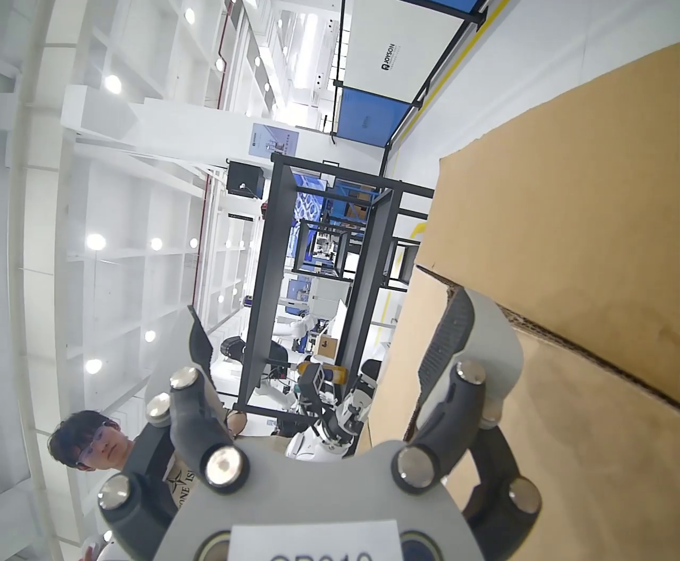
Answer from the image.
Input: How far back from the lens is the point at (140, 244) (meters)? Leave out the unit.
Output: 3.937
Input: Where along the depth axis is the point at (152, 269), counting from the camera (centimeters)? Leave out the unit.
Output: 414.5
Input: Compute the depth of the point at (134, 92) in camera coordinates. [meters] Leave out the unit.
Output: 3.070
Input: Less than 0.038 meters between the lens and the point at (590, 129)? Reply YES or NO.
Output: NO.
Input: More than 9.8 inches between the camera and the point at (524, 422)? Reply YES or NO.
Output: NO.
